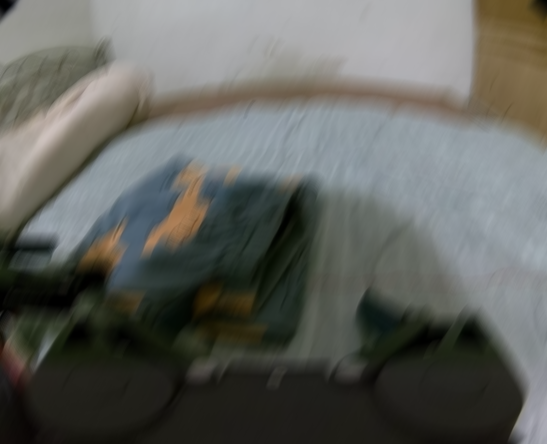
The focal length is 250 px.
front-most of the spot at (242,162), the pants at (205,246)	pants at (205,246)
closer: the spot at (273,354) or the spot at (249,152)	spot at (273,354)
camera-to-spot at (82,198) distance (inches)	13.9
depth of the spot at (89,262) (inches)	7.4
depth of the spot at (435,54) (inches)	33.7
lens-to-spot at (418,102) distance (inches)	31.3
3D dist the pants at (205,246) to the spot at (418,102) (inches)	39.8
